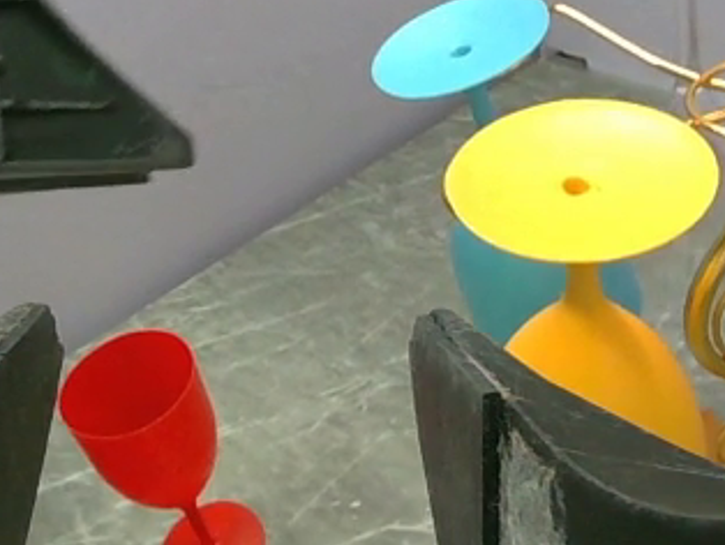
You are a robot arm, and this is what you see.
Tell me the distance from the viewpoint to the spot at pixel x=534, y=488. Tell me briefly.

Estimated at 86 millimeters.

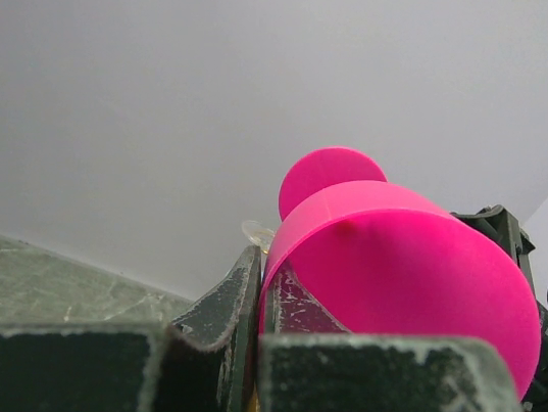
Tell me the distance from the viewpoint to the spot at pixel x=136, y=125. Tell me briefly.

Estimated at 715 millimeters.

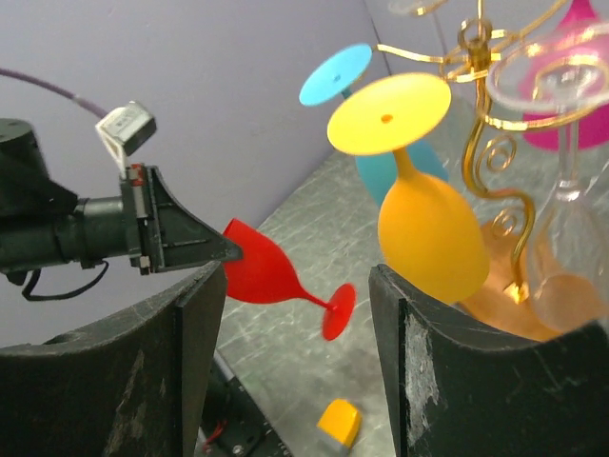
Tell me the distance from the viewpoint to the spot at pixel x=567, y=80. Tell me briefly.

Estimated at 171 millimeters.

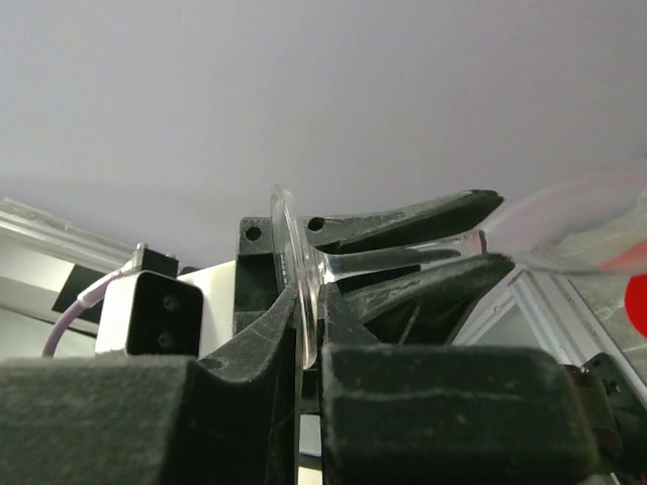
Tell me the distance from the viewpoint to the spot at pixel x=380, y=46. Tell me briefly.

Estimated at 464 millimeters.

